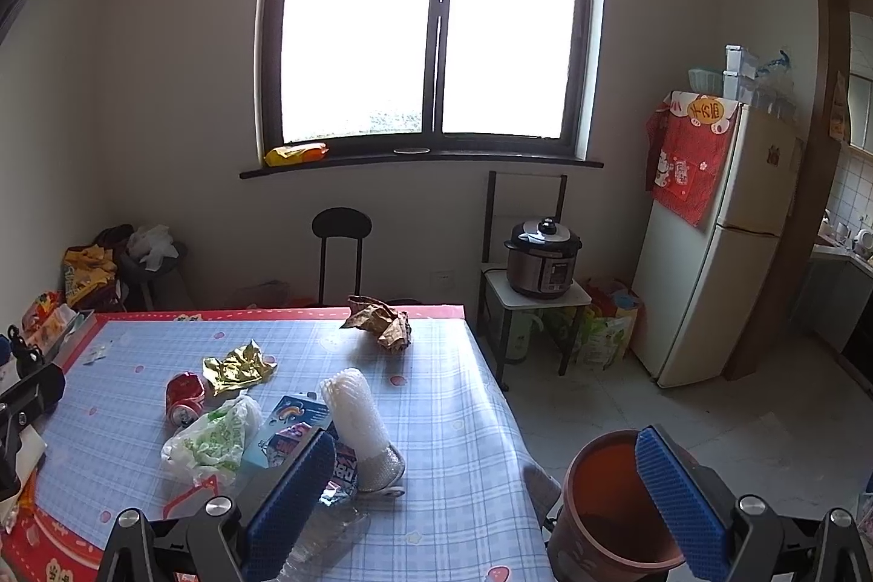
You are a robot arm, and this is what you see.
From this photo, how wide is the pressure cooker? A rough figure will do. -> roughly 0.3 m
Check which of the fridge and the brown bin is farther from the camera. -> the fridge
